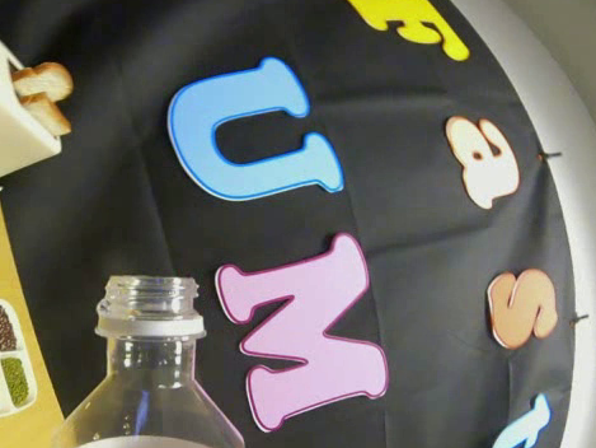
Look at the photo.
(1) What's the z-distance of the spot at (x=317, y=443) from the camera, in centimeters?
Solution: 70.3 cm
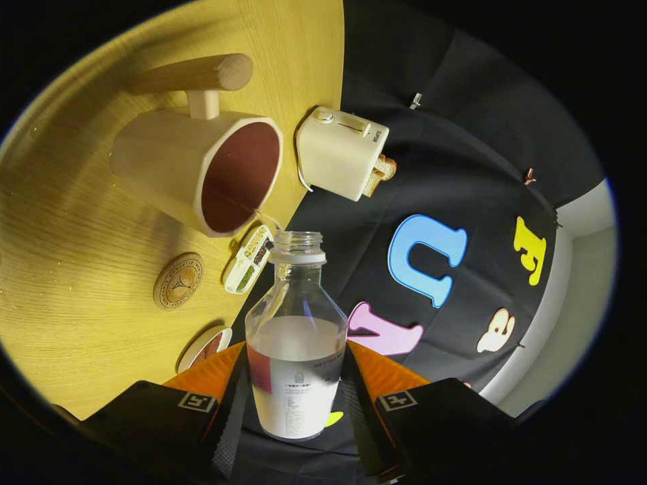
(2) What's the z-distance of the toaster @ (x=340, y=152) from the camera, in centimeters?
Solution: 35.4 cm
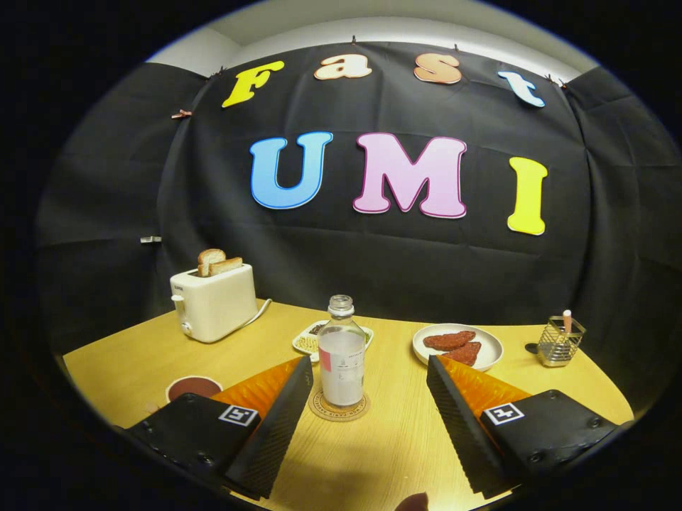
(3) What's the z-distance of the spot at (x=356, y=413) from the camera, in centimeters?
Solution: 22.3 cm
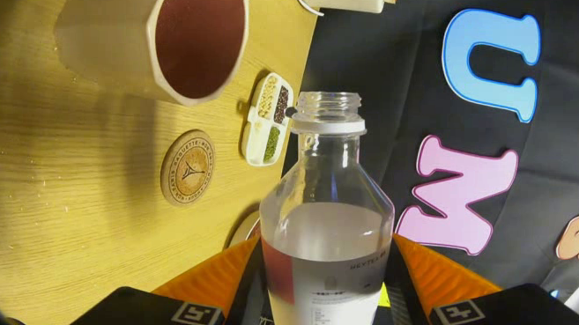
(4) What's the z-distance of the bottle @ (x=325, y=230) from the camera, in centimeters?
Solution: 10.5 cm
